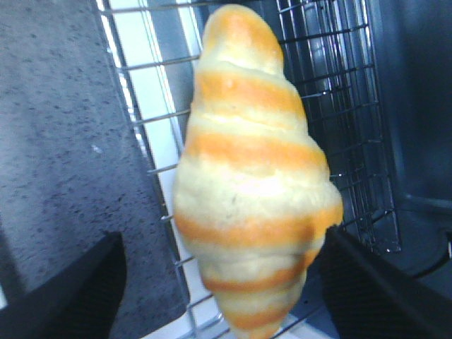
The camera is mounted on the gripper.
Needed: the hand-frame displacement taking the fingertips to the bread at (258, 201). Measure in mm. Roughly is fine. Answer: 11 mm right, 10 mm up, 20 mm forward
